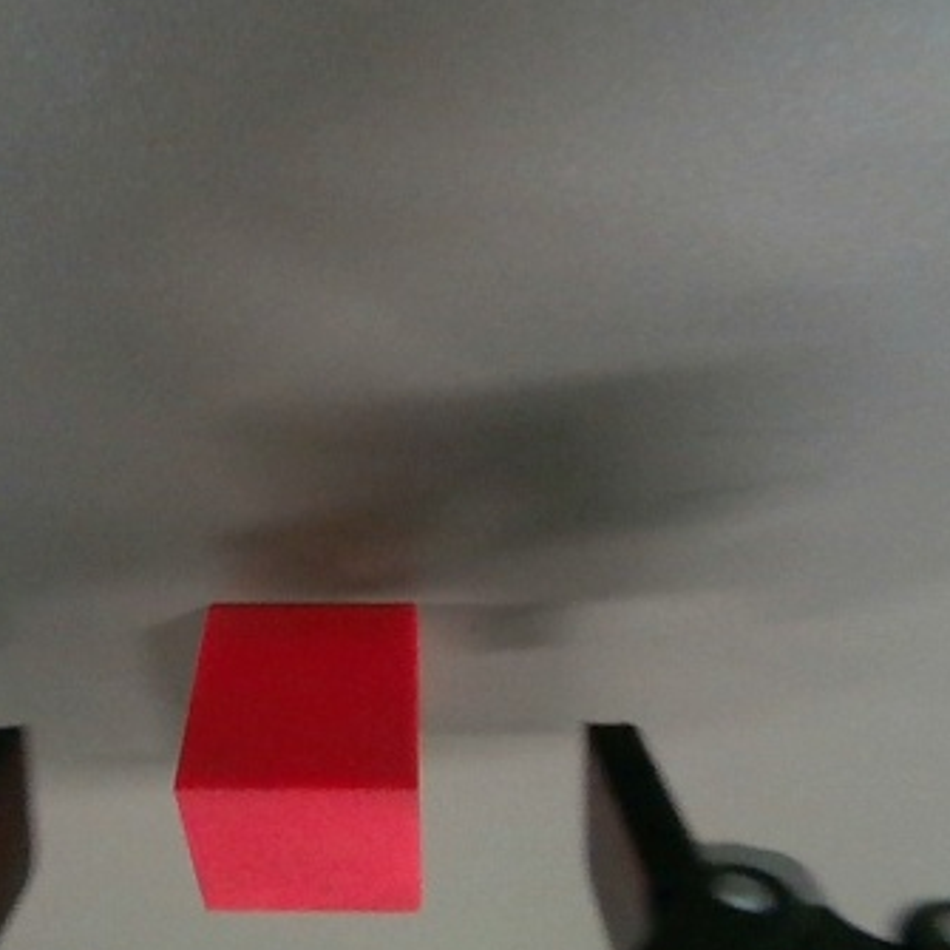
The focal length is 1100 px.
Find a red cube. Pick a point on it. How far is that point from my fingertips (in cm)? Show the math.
Where the fingertips would meet: at (306, 755), depth ≈ 16.4 cm
Red cube: at (299, 775), depth ≈ 16.0 cm
Forward = object depth - fingertip depth = 16.0 - 16.4 = -0.4 cm
Right of the fingertips ≈ -0.1 cm
Down from the fingertips ≈ 0.1 cm
Straight-line distance = √(forward² + right² + down²) = √((-0.4)² + (-0.1)² + 0.1²) = 0.4 cm
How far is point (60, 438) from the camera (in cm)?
16.6
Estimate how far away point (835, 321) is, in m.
0.15
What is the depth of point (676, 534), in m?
0.17
